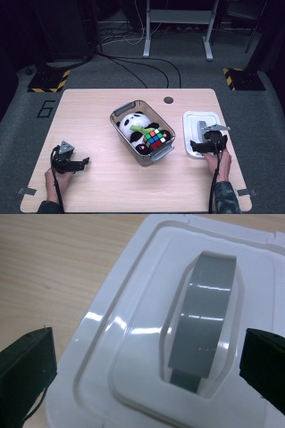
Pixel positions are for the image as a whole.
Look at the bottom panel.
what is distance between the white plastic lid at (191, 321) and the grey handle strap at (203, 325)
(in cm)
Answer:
0.7 cm
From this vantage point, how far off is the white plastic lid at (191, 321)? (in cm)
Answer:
Approximately 11.6 cm.
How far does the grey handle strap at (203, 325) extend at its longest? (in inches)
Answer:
It's 3.7 in long.
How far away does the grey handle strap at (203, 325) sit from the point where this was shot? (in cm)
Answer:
That's 11.4 cm.
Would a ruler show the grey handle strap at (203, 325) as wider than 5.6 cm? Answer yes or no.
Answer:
no
